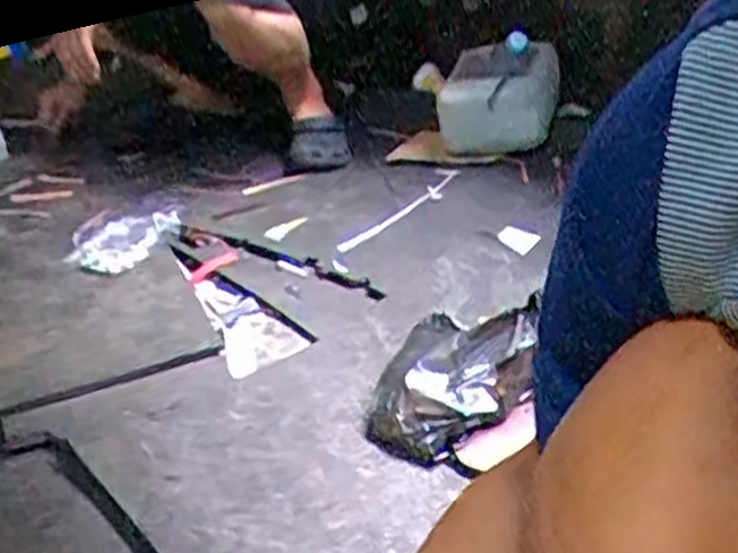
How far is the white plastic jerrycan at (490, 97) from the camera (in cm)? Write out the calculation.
Endpoints: (436, 96), (559, 96)
Physical size ≈ 19.4 cm
Apparent size = 559 − 436 = 123 px
Focal length ≈ 890 px
Distance from the camera = focal length × physical size / apparent size = 890 × 19.4 / 123 = 140.4 cm
